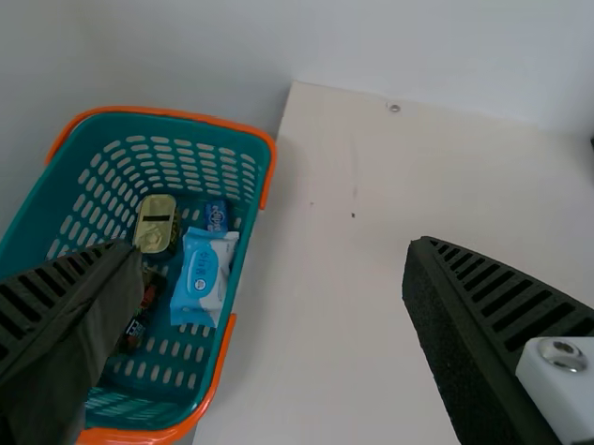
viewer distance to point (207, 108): 68.5 cm
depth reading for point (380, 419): 39.0 cm
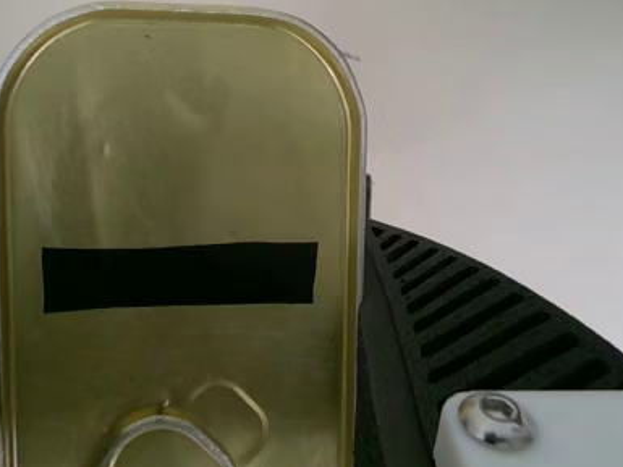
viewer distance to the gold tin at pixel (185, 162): 9.7 cm
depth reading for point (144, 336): 9.8 cm
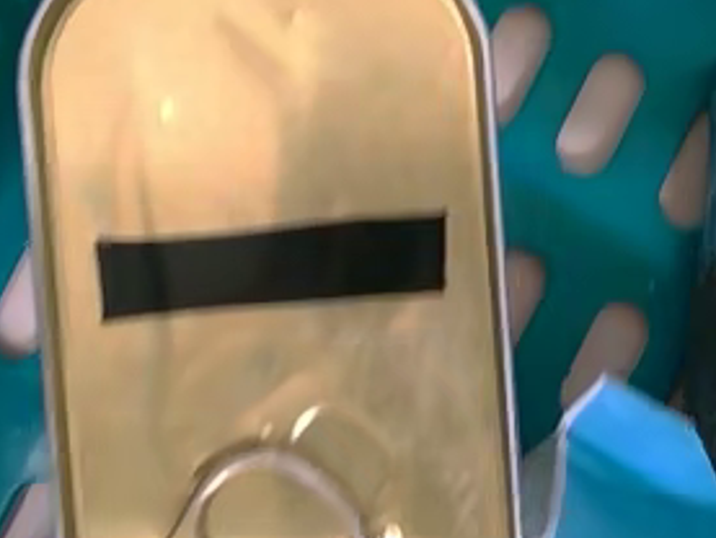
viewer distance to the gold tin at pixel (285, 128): 12.1 cm
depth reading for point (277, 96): 12.1 cm
